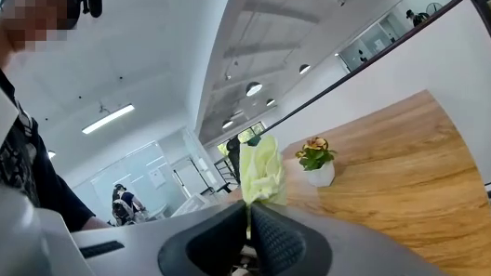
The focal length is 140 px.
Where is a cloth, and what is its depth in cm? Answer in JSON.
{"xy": [262, 165], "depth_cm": 11.7}
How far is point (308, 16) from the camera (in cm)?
356.7
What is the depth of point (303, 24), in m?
3.908
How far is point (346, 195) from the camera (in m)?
0.277
